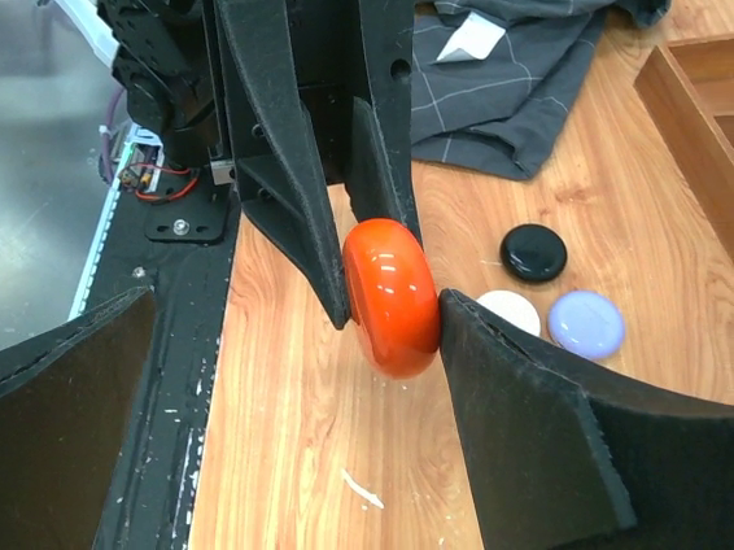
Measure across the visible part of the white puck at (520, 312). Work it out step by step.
Real size ~ 4.1 cm
Edges: (489, 293), (541, 325)
Apparent size = sqrt((541 - 489)**2 + (325 - 293)**2) = 61 px
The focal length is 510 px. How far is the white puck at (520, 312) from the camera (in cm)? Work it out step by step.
Depth = focal length * real size / apparent size = 510 * 4.1 / 61 = 34.3 cm
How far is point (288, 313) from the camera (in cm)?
39.5
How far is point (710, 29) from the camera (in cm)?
50.3
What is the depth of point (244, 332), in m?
0.390
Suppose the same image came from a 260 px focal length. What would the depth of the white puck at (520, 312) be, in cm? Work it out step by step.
Depth = focal length * real size / apparent size = 260 * 4.1 / 61 = 17.5 cm
